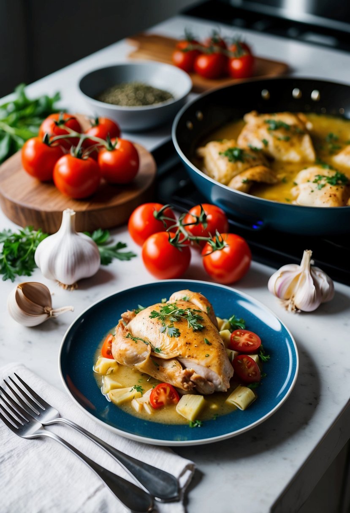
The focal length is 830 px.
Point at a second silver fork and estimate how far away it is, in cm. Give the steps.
Position in the image: (129, 463)
Edge pixels: (4, 380), (178, 497)
Apparent size = sqrt((178 - 4)**2 + (497 - 380)**2) = 210 px
Actual size ~ 17.7 cm
Distance from the camera = focal length * actual size / apparent size = 830 * 17.7 / 210 = 70.0 cm
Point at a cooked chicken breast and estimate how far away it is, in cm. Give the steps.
Position in the image: (175, 344)
Edge pixels: (119, 322), (232, 367)
Apparent size = sqrt((232 - 119)**2 + (367 - 322)**2) = 122 px
Actual size ~ 11.2 cm
Distance from the camera = focal length * actual size / apparent size = 830 * 11.2 / 122 = 76.2 cm
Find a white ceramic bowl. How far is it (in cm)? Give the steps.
Position in the image: (138, 75)
Edge pixels: (81, 92), (190, 90)
Apparent size = sqrt((190 - 81)**2 + (92 - 90)**2) = 109 px
Actual size ~ 16.4 cm
Distance from the camera = focal length * actual size / apparent size = 830 * 16.4 / 109 = 124.9 cm
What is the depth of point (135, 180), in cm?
104.9
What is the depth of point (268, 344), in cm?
81.7
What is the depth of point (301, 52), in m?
1.509
